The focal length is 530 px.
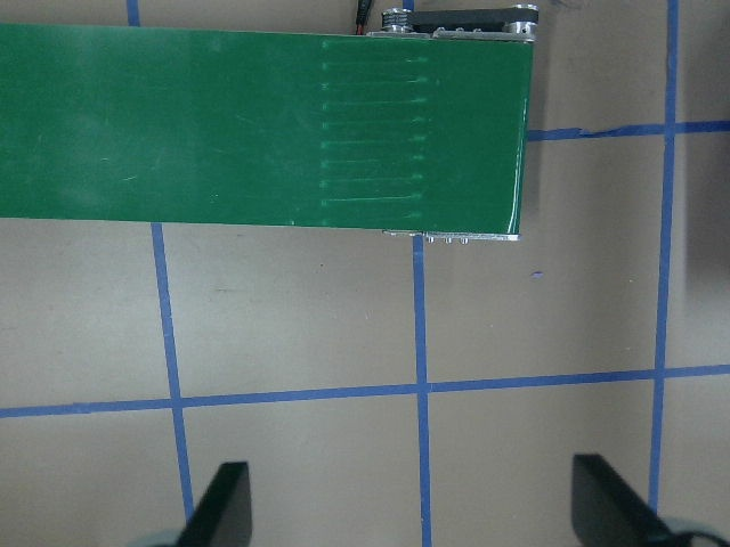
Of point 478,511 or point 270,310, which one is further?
point 478,511

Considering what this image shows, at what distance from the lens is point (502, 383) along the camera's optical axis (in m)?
0.528

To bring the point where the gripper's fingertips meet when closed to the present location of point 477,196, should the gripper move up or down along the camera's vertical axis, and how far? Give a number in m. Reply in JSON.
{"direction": "up", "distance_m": 0.119}

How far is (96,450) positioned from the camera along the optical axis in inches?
20.93

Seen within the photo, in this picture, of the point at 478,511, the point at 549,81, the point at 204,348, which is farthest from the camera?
the point at 478,511

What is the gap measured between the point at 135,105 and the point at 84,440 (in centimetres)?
34.0

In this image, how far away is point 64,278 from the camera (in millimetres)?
500

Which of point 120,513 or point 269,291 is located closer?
point 269,291

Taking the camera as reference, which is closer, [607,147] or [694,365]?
[607,147]

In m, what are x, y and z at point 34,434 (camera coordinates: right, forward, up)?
(-0.339, 0.527, -0.166)

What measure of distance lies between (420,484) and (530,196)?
1.025 feet

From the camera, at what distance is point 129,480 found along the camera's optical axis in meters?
0.538

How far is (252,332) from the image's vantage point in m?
0.513

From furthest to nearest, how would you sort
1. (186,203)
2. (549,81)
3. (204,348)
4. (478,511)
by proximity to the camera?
(478,511), (204,348), (549,81), (186,203)

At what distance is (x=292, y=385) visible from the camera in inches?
20.62

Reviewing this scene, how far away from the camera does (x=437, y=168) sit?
1.379 ft

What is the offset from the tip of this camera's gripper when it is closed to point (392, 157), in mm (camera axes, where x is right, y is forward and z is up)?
(6, 259, 149)

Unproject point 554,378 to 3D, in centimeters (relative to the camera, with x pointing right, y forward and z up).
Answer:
(18.3, 52.9, -10.9)

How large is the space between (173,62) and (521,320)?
383mm

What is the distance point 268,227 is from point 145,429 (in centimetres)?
24.1

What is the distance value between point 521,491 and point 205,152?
0.454 metres

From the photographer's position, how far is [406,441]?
0.537m

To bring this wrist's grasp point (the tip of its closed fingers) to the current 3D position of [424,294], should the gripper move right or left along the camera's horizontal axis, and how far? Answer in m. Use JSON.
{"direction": "right", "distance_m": 0.040}

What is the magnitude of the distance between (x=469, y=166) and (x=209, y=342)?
29.7 cm

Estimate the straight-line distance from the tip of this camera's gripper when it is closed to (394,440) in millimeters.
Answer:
394

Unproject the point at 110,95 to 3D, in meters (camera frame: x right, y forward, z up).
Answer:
(-0.203, 0.408, 0.136)

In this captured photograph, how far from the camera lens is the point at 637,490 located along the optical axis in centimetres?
55.2
